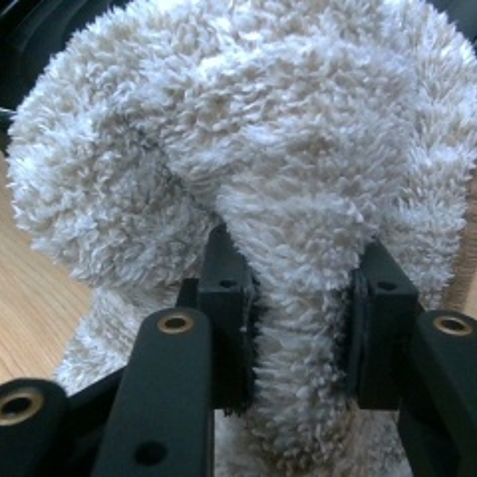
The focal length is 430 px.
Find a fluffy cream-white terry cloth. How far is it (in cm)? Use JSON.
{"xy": [253, 169], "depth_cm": 9.0}
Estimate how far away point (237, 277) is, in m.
0.08
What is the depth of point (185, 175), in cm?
9.5
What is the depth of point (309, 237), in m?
0.09
